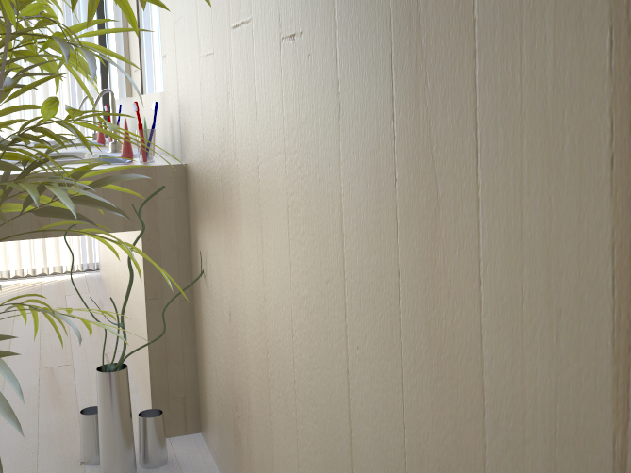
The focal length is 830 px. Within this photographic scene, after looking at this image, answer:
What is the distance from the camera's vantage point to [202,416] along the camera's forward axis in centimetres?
238

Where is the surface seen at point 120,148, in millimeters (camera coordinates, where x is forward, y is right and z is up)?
(2781, -656, 296)

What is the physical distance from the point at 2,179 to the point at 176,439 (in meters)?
1.41

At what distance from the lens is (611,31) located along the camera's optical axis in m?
0.55

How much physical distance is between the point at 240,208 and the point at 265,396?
373 mm

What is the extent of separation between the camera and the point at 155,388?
2.37m

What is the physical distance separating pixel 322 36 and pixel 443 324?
0.47 meters

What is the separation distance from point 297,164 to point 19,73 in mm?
428

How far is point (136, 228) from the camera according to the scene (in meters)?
2.29

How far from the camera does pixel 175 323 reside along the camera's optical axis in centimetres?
236

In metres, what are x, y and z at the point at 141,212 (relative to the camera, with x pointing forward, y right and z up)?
(2.29, -0.48, 0.07)

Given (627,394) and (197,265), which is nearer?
(627,394)

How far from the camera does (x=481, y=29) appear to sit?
0.71 meters

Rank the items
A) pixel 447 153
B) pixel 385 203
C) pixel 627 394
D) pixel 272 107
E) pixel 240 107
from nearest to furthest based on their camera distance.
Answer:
pixel 627 394, pixel 447 153, pixel 385 203, pixel 272 107, pixel 240 107

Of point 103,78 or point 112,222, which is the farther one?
point 103,78

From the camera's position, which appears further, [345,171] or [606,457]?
[345,171]

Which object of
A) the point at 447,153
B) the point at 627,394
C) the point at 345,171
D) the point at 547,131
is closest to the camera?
the point at 627,394

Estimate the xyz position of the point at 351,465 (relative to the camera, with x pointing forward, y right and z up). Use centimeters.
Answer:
(116, 5, -31)

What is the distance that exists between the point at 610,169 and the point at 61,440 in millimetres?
2158

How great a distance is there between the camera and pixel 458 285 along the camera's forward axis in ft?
2.63

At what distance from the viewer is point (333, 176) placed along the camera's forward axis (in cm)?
112

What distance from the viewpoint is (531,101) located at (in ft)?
2.14

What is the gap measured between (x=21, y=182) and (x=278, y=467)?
0.77m
